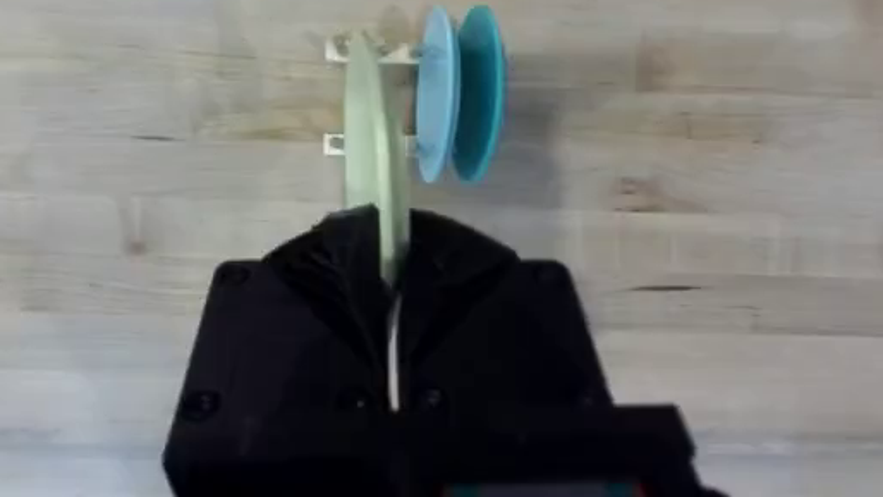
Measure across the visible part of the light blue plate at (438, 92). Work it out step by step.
Actual size: about 10.8 cm
Opposite edges: (438, 7), (438, 177)
Apparent size = 177 - 7 = 170 px
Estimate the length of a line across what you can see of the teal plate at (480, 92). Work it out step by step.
Actual size: about 10.5 cm
Opposite edges: (476, 180), (485, 7)
Apparent size = sqrt((485 - 476)^2 + (180 - 7)^2) = 173 px
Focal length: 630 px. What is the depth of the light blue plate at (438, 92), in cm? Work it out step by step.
Depth = focal length * actual size / apparent size = 630 * 10.8 / 170 = 40.0 cm
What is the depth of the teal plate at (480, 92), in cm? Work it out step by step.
Depth = focal length * actual size / apparent size = 630 * 10.5 / 173 = 38.2 cm
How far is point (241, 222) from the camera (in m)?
0.477
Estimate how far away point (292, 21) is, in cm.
47.1
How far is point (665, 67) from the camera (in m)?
0.472
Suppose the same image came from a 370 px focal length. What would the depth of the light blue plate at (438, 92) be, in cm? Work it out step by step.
Depth = focal length * actual size / apparent size = 370 * 10.8 / 170 = 23.5 cm
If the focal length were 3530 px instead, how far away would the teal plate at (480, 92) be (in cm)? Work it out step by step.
Depth = focal length * actual size / apparent size = 3530 * 10.5 / 173 = 214.2 cm
